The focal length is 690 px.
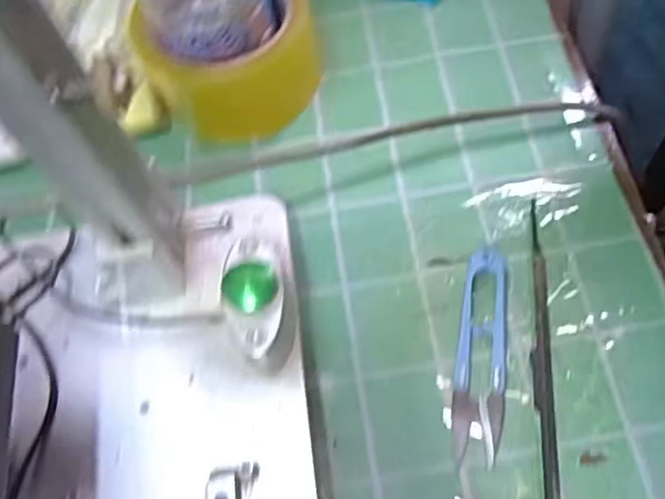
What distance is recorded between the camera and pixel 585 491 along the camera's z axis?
0.949 feet

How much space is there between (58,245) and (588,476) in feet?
0.891

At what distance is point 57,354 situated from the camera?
33.7 centimetres

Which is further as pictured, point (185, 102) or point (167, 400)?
point (185, 102)

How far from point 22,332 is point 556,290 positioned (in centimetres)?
25.7

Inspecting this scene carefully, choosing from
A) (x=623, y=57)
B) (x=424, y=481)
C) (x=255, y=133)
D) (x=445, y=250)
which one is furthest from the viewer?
(x=623, y=57)

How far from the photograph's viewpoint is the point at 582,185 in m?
0.361

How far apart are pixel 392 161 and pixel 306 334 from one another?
11.1 centimetres

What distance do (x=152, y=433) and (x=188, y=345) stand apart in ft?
0.137

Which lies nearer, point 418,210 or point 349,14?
point 418,210

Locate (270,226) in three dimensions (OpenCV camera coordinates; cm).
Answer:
(-3.0, -1.1, 35.3)

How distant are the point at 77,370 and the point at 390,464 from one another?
0.150m

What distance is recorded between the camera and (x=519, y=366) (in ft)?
1.044

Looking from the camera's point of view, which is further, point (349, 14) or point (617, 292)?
point (349, 14)

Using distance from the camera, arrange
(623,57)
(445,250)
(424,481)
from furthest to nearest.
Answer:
(623,57)
(445,250)
(424,481)

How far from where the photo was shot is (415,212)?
14.43 inches

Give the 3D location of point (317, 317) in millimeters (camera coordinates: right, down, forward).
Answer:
(-6, 34, 345)

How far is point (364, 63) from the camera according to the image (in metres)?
0.424

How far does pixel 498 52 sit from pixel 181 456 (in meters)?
0.289

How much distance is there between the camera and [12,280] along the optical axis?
35.0cm

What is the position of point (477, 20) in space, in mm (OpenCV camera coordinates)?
(91, -142, 429)

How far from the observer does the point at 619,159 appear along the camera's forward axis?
367 mm

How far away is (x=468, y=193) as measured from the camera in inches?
14.61
